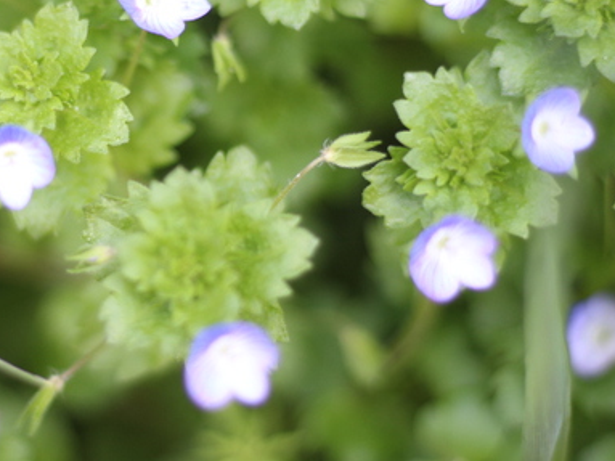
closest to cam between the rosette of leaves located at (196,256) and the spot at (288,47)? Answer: the rosette of leaves located at (196,256)
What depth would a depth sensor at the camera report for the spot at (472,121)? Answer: roughly 13.3 centimeters
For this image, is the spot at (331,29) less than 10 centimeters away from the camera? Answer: no
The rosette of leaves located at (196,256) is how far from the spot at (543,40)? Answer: roughly 4.4 centimeters
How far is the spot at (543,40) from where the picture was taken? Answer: roughly 13.6 centimeters
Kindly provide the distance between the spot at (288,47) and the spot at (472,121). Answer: roughly 3.7 centimeters
